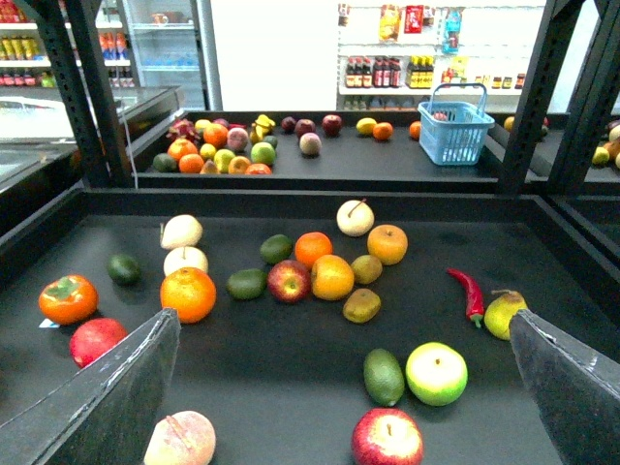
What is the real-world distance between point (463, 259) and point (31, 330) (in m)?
0.89

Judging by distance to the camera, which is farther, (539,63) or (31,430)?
(539,63)

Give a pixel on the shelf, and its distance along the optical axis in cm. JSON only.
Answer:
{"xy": [291, 368], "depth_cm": 62.2}

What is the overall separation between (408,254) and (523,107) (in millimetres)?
475

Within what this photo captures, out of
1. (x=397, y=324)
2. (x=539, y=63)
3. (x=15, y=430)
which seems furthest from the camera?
(x=539, y=63)

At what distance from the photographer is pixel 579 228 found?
89.7 centimetres

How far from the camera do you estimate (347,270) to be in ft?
2.46

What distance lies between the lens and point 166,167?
1359 millimetres

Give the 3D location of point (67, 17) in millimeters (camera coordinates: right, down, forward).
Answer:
(-540, -488, 850)

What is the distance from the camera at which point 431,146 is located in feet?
4.91

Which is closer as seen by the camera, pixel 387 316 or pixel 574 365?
pixel 574 365

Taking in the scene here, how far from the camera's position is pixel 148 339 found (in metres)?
0.08

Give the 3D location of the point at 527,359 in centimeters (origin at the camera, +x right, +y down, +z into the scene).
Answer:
(5.3, 3.0, 9.4)

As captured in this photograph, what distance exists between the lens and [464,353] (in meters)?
0.65

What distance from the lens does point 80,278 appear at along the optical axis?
70.5 cm

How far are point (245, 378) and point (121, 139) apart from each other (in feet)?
2.48

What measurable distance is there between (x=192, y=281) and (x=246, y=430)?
0.27 metres

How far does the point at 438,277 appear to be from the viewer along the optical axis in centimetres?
82.4
